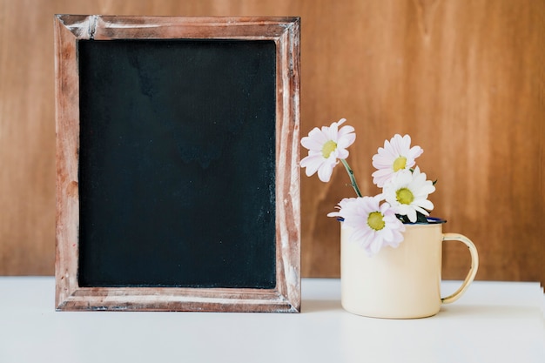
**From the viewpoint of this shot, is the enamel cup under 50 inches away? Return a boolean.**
True

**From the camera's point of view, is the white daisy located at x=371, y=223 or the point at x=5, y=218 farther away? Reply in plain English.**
The point at x=5, y=218 is further away.

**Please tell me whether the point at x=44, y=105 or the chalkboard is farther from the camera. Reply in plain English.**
I'd go with the point at x=44, y=105.

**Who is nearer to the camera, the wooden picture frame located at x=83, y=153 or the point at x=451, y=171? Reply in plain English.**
The wooden picture frame located at x=83, y=153 is in front.

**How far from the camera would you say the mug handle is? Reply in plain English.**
Its depth is about 26.6 inches.

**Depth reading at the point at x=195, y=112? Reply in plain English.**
27.1 inches or so.

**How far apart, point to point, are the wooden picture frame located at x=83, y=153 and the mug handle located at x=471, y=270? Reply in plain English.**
13.0 inches

